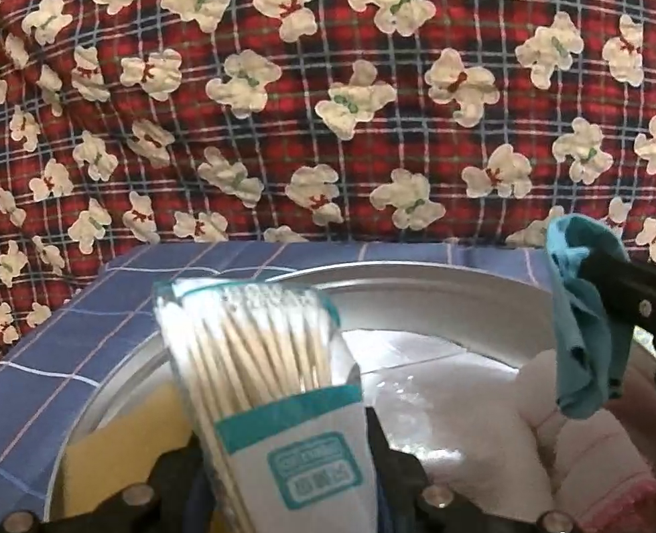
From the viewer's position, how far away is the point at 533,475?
0.135 m

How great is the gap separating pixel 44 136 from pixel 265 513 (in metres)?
0.595

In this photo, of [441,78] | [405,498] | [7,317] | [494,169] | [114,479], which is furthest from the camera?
[7,317]

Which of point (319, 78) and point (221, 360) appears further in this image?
point (319, 78)

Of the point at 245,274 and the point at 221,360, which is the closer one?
the point at 221,360

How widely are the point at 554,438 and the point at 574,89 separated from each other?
34.4cm

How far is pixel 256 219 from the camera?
0.470 m

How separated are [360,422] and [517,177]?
0.368 m

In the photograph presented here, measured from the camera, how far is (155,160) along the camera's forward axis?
1.463 feet

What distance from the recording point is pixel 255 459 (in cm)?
7.9

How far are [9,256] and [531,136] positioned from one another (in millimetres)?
749

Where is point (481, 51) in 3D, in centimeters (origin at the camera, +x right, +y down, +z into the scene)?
(14.6, -20.3, 32.6)

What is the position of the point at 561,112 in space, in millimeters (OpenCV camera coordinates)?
(235, -160, 342)

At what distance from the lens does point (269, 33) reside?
0.344 meters

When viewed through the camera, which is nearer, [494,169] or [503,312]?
[503,312]

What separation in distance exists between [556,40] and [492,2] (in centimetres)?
7.1

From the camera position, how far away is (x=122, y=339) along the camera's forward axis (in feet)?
0.954

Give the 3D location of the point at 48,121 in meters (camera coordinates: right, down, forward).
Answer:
(-0.376, -0.216, 0.446)

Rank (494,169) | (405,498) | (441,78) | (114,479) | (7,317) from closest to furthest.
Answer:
(405,498) < (114,479) < (441,78) < (494,169) < (7,317)

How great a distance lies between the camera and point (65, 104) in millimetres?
419

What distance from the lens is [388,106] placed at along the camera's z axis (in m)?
0.369

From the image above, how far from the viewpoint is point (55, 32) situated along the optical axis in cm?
34.6

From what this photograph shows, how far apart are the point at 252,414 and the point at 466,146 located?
360mm
